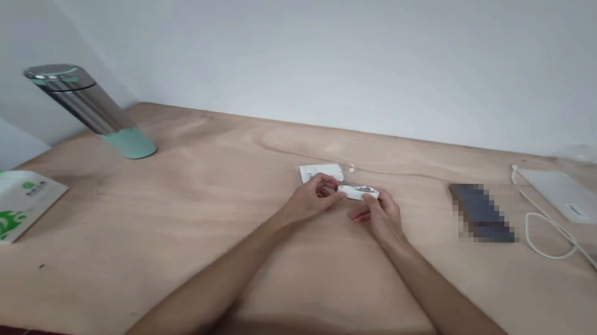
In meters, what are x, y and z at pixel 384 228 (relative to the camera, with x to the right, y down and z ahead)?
(0.136, 0.127, 0.301)

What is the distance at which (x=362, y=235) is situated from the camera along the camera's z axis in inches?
14.33

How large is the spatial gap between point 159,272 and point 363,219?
0.335 m

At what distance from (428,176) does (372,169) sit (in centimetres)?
14.1

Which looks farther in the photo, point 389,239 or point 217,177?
point 217,177

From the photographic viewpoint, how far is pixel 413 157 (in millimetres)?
511

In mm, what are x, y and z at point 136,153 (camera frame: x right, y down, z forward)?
(-351, -40, 474)

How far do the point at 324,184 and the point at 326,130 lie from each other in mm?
298

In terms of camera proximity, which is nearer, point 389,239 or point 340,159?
point 389,239

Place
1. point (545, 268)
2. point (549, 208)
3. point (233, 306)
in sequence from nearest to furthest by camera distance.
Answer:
point (233, 306) < point (545, 268) < point (549, 208)

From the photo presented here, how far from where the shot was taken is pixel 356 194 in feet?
1.185

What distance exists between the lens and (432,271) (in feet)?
0.859

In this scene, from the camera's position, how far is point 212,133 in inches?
21.97

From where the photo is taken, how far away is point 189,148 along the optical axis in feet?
1.686

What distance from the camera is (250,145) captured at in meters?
0.533

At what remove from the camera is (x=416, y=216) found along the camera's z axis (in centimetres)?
39.0

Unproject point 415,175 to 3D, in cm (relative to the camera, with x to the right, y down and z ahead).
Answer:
(29.2, 2.6, 46.8)

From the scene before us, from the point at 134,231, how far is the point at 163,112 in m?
0.465

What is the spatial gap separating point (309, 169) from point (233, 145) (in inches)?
8.63

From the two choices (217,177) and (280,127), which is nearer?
(217,177)

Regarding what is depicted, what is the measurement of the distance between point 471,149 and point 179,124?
33.83 inches

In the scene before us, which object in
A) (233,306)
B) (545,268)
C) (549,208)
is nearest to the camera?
(233,306)

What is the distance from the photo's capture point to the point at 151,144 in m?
0.489
